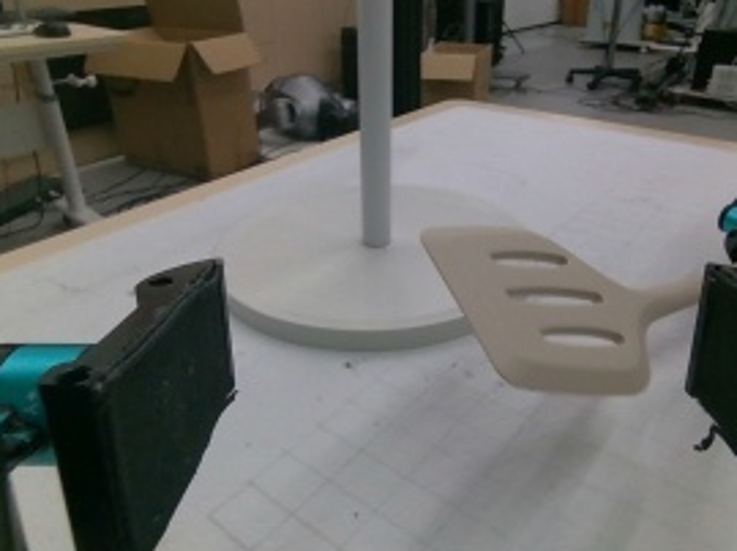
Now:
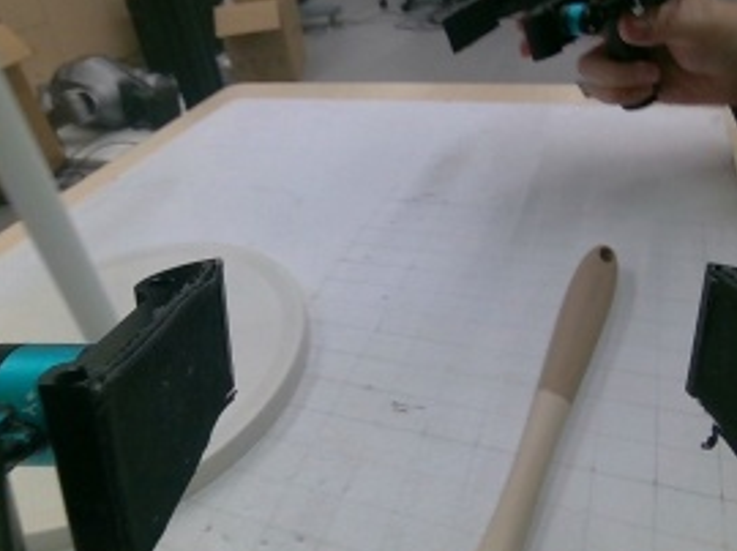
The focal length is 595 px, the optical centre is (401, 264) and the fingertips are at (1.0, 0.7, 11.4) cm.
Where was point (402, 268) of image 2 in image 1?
[619, 243]
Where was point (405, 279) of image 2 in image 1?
[621, 250]
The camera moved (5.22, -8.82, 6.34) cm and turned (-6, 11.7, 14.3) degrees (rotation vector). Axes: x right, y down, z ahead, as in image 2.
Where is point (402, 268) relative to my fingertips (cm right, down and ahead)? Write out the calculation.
Same point in image 1: (619, 243)
Lens distortion: small
Without the rotation = (619, 243) rotated by (6, -11.7, -14.3) degrees = (473, 146)
Disparity in y = 146 - 268 = -122 px
Pixels from centre = 146 - 264 = -118 px
Depth = (focal length * move down - pixels from centre * move ahead) / disparity = (595 * (-8.82) - (-118) * 6.34) / (-122) = (-5247.9 - (-748.12)) / (-122) = -4499.78 / (-122) = 36.9 cm
Right of the camera = (x - centre x) * depth / focal length = (402 - 401) * 36.9 / 595 = 0.1 cm
Down from the camera = (y - centre y) * depth / focal length = (268 - 264) * 36.9 / 595 = 0.2 cm
Offset = (right, down, depth) - fingertips = (0.1, 0.2, 36.9) - (1.0, 0.7, 11.4) = (-0.9, -0.5, 25.5) cm
Between the fingers? no
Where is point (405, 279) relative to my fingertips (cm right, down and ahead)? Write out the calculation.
Same point in image 1: (621, 250)
Lens distortion: small
Without the rotation = (621, 250) rotated by (6, -11.7, -14.3) degrees = (476, 153)
Disparity in y = 153 - 279 = -126 px
Pixels from centre = 153 - 264 = -111 px
Depth = (focal length * move down - pixels from centre * move ahead) / disparity = (595 * (-8.82) - (-111) * 6.34) / (-126) = (-5247.9 - (-703.74)) / (-126) = -4544.16 / (-126) = 36.1 cm
Right of the camera = (x - centre x) * depth / focal length = (405 - 401) * 36.1 / 595 = 0.2 cm
Down from the camera = (y - centre y) * depth / focal length = (279 - 264) * 36.1 / 595 = 0.9 cm
Offset = (right, down, depth) - fingertips = (0.2, 0.9, 36.1) - (1.0, 0.7, 11.4) = (-0.8, 0.2, 24.7) cm
Between the fingers? no
